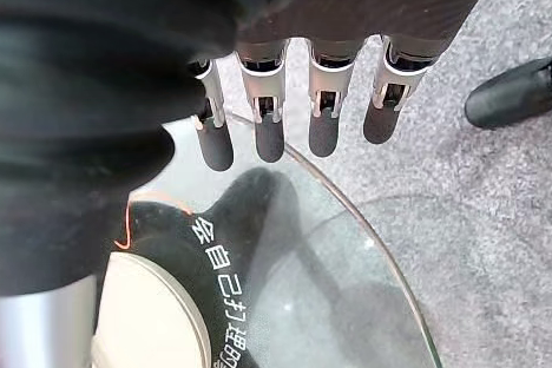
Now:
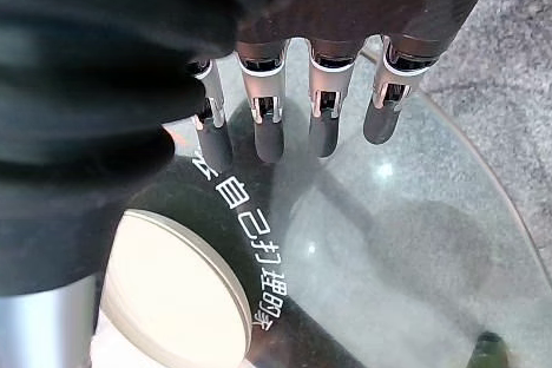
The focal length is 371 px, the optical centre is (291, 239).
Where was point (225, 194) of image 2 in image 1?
[212, 256]
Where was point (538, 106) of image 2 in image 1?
[486, 225]
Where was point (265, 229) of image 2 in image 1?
[238, 291]
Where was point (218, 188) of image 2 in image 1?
[207, 251]
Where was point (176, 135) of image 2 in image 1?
[182, 203]
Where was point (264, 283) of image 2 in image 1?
[228, 336]
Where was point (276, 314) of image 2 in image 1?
[233, 366]
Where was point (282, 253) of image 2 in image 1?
[250, 311]
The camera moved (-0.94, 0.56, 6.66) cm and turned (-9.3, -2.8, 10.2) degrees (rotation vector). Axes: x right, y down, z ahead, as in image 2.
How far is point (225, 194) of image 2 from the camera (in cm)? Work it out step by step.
Same point in image 1: (212, 256)
Lens distortion: small
Corrected for the turn = (212, 256) rotated by (9.3, 2.8, -10.2) degrees = (229, 208)
Shift in y = 208 - 194 = 14 px
Pixels from centre = 208 - 239 = -31 px
Depth = (focal length · move down - pixels from centre · move ahead) / shift = (371 · 0.56 - (-31) · 6.66) / 14 = (207.76 - (-206.46)) / 14 = 414.22 / 14 = 29.6 cm
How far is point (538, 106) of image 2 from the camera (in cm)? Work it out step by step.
Same point in image 1: (486, 225)
Lens distortion: small
Corrected for the turn = (486, 225) rotated by (9.3, 2.8, -10.2) degrees = (504, 124)
Shift in x = 504 - 538 = -34 px
Pixels from centre = 504 - 291 = 213 px
Depth = (focal length · move right - pixels from centre · move ahead) / shift = (371 · (-0.94) - 213 · 6.66) / (-34) = (-348.74 - 1418.58) / (-34) = -1767.32 / (-34) = 52.0 cm
